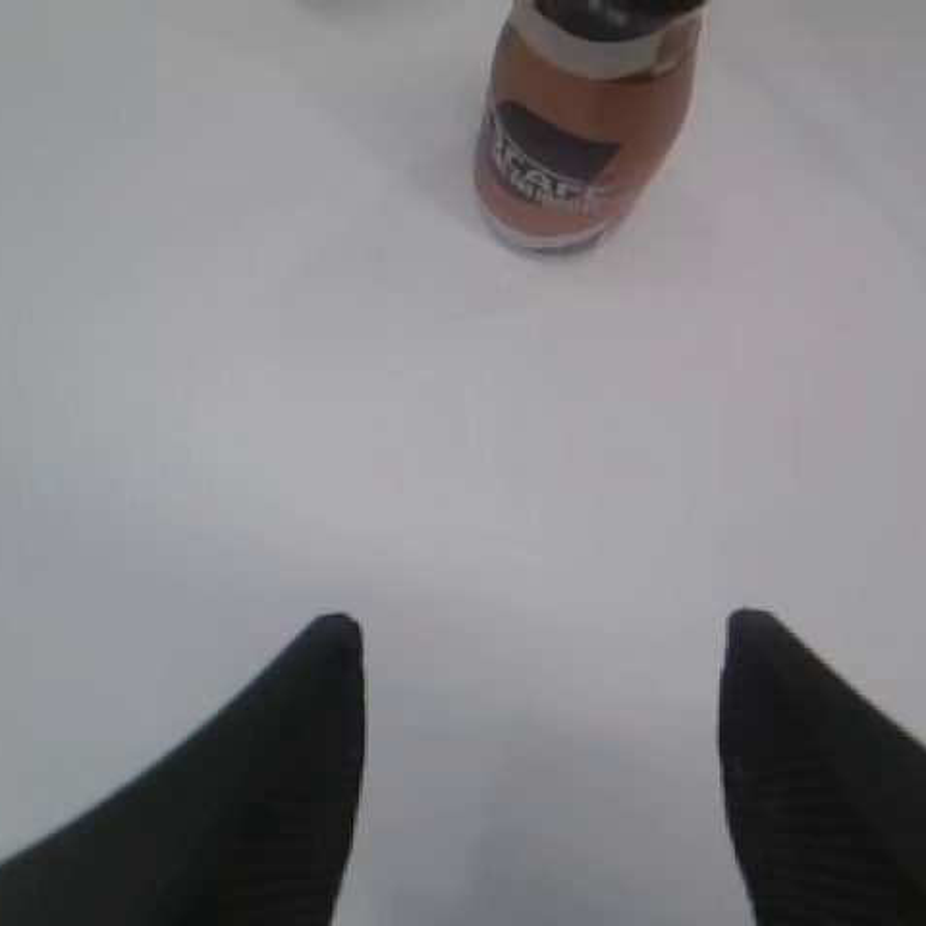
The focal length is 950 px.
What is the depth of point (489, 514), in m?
0.302
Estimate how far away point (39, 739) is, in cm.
27.2
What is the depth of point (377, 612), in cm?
29.2
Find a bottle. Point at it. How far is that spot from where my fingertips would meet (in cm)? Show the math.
Where the fingertips would meet: at (544, 681), depth ≈ 12.0 cm
Bottle: at (593, 76), depth ≈ 22.0 cm
Ahead = object depth − fingertip depth = 22.0 − 12.0 = 10.0 cm
Right of the fingertips ≈ 1.3 cm
Down from the fingertips ≈ -11.4 cm
Straight-line distance = √(ahead² + right² + down²) = √(10.0² + 1.3² + (-11.4)²) = 15.2 cm
